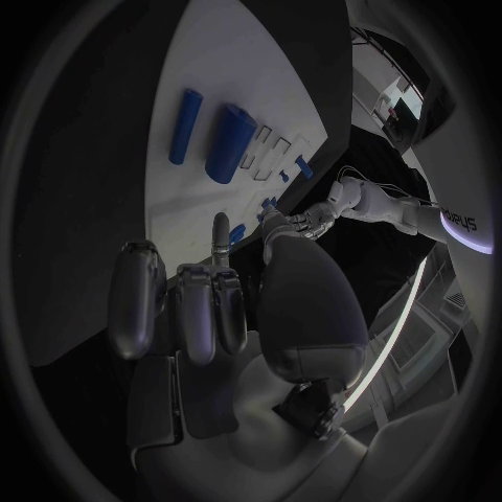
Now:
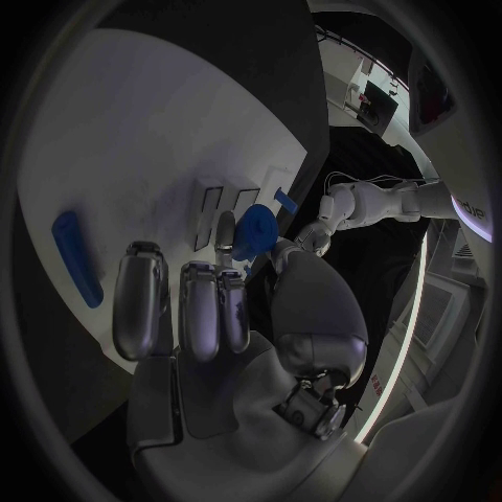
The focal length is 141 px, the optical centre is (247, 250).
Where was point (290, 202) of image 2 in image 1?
[308, 170]
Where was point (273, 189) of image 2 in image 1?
[296, 153]
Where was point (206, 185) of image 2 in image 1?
[263, 123]
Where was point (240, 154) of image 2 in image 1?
[283, 114]
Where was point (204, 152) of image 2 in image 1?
[266, 103]
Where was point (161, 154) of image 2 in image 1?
[247, 92]
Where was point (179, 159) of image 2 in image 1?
[254, 100]
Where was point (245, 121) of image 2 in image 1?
[292, 95]
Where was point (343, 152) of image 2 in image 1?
[362, 154]
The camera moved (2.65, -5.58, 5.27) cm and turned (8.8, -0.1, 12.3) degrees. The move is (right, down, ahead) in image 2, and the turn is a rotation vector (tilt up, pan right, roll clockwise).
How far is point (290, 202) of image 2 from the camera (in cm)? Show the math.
Same point in image 1: (308, 170)
Lens distortion: too large to triangulate
Estimated depth ≈ 22.9 cm
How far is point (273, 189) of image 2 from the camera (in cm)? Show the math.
Same point in image 1: (296, 153)
Lens distortion: too large to triangulate
Estimated depth ≈ 23.2 cm
